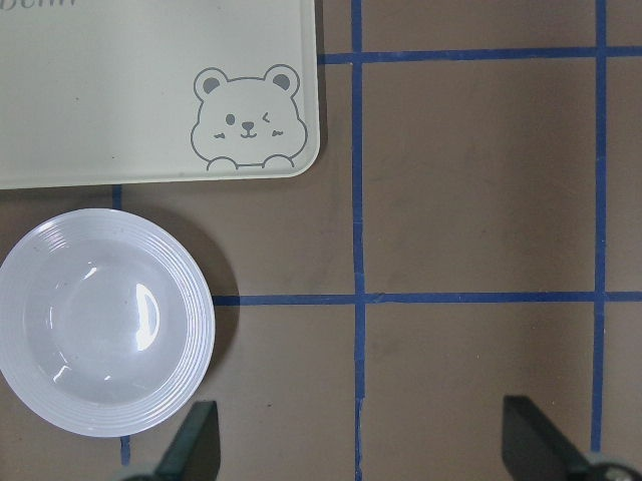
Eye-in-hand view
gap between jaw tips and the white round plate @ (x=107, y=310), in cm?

38.9

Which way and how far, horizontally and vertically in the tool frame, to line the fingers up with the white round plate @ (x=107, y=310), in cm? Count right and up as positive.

[-23.2, -4.1]

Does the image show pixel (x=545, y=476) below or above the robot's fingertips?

below

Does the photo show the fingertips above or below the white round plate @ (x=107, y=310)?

below

